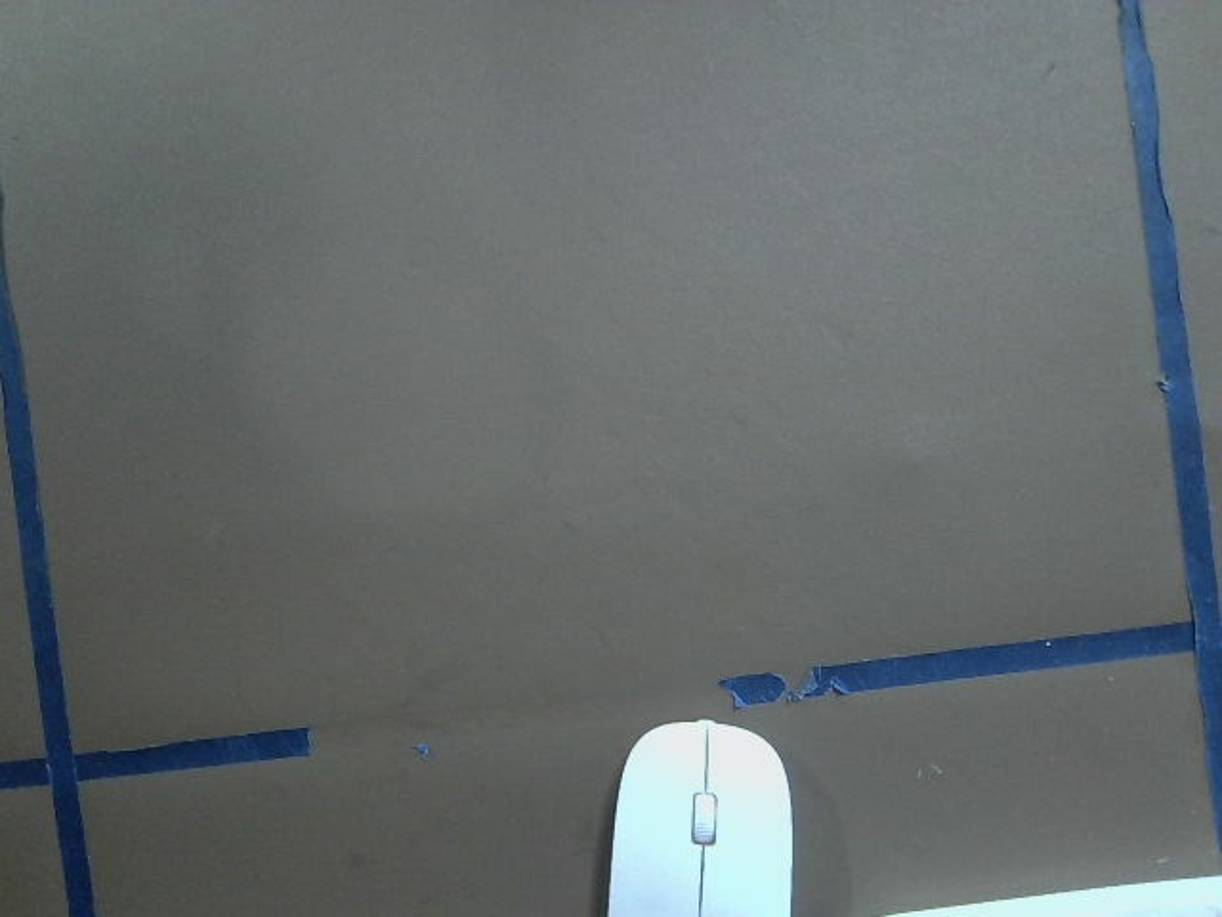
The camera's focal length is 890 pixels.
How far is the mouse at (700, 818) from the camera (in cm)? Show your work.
True span ~ 5.6 cm
Edges: (615, 818), (791, 818)
Apparent span = 791 - 615 = 176 px
Distance from the camera = focal length * true span / apparent span = 890 * 5.6 / 176 = 28.3 cm
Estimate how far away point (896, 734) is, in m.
0.298
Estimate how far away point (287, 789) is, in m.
0.310
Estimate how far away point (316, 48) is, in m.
0.308
